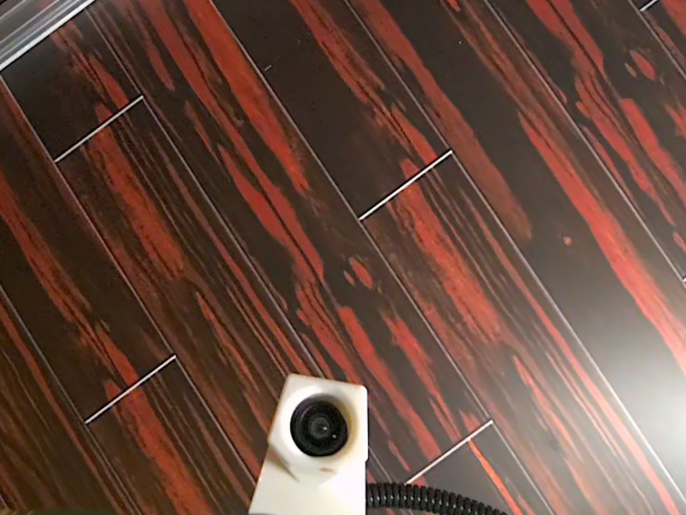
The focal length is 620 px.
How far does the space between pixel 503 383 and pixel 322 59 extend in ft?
1.151

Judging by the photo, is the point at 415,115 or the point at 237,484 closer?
the point at 237,484

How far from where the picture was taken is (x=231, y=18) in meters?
0.643

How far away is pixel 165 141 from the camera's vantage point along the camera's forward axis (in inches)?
24.48

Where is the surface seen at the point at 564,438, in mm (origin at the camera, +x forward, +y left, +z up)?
(612, -211, -166)

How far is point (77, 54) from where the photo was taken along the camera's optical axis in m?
0.629

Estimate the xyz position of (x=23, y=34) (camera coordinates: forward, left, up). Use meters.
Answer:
(0.615, 0.328, 0.212)

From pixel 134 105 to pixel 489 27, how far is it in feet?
1.200

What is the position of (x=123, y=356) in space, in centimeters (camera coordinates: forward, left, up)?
(59.2, 22.1, -9.5)

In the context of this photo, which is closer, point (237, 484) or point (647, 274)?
point (237, 484)

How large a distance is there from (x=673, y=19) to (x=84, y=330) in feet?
2.133

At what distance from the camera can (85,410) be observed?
58.4cm

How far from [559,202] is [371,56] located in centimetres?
23.0

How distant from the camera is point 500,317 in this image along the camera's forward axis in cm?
62.0

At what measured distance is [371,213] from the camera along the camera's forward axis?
2.047ft

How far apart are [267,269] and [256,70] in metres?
0.192

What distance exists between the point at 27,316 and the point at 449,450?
438 mm

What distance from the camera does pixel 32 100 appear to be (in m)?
0.619

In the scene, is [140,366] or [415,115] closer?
[140,366]

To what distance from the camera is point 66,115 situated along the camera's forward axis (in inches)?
24.38

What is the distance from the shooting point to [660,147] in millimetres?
649
